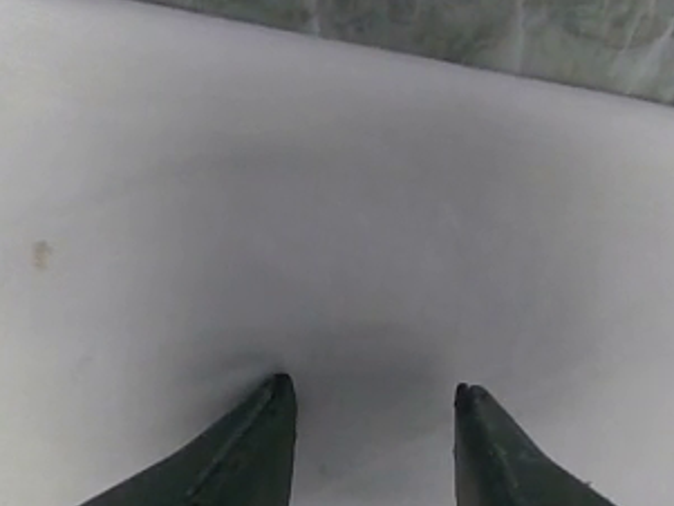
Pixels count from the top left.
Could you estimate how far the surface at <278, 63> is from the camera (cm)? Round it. 13
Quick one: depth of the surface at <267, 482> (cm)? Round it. 13
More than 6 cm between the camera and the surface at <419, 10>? Yes
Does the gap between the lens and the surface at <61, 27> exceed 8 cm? Yes
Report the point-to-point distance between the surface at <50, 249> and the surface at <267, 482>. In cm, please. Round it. 5
